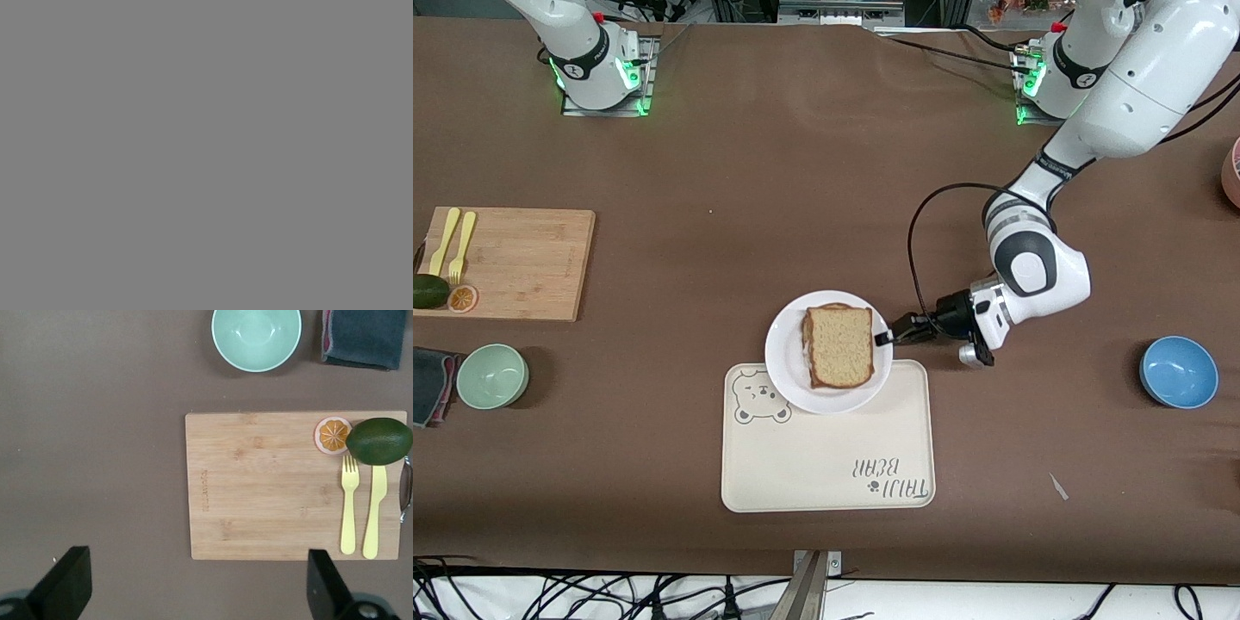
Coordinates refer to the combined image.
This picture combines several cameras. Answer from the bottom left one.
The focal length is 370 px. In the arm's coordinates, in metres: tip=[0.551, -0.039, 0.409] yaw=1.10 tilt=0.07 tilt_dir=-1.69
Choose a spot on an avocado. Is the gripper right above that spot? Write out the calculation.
Avocado: at (380, 441)
Where the gripper would land: (235, 425)
Offset right in the image ≈ 0.196 m
Offset up in the image ≈ -0.012 m
Image right, in the arm's axes = (cos(yaw), sin(yaw)) = (cos(1.10), sin(1.10)) = (0.454, 0.891)
Image up, in the arm's axes = (-sin(yaw), cos(yaw)) = (-0.891, 0.454)
Move = offset right × image right + offset up × image up = 0.196 × (0.454, 0.891) + (-0.012) × (-0.891, 0.454) = (0.100, 0.169) m
Target = tip + move = (0.551, -0.039) + (0.100, 0.169) = (0.651, 0.130) m
Length of the move = √(0.100² + 0.169²) = 0.196 m
Lined up (within 0.02 m)? 0.196 ≥ 0.02, so no
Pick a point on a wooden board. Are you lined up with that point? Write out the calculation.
Wooden board: at (295, 484)
Where the gripper would land: (235, 425)
Offset right in the image ≈ 0.092 m
Offset up in the image ≈ -0.091 m
Image right, in the arm's axes = (cos(yaw), sin(yaw)) = (cos(1.10), sin(1.10)) = (0.454, 0.891)
Image up, in the arm's axes = (-sin(yaw), cos(yaw)) = (-0.891, 0.454)
Move = offset right × image right + offset up × image up = 0.092 × (0.454, 0.891) + (-0.091) × (-0.891, 0.454) = (0.123, 0.041) m
Target = tip + move = (0.551, -0.039) + (0.123, 0.041) = (0.674, 0.002) m
Length of the move = √(0.123² + 0.041²) = 0.130 m
Lined up (within 0.02 m)? 0.130 ≥ 0.02, so no
